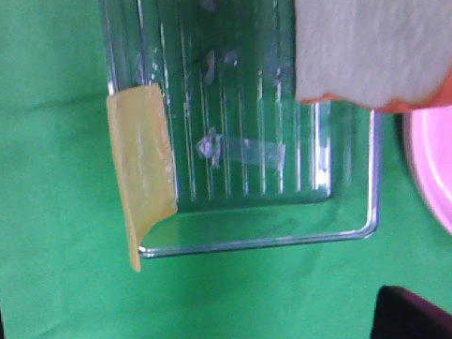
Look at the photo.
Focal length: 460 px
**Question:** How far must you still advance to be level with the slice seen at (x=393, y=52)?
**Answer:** roughly 8.3cm

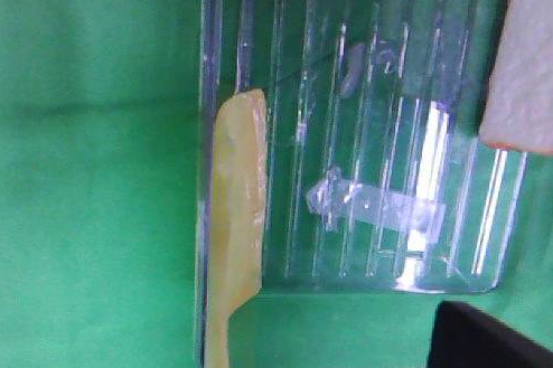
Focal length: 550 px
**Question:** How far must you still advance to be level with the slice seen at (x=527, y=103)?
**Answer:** roughly 7.5cm

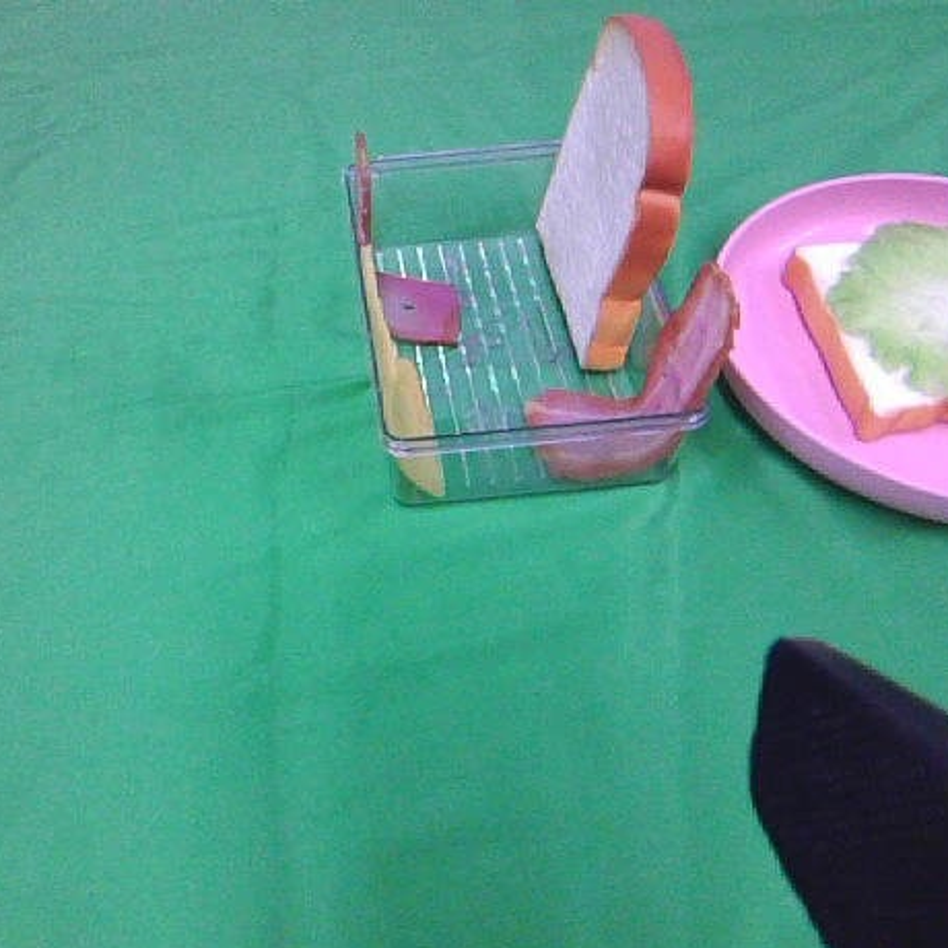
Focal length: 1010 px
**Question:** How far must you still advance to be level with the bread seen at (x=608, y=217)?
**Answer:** roughly 35.3cm

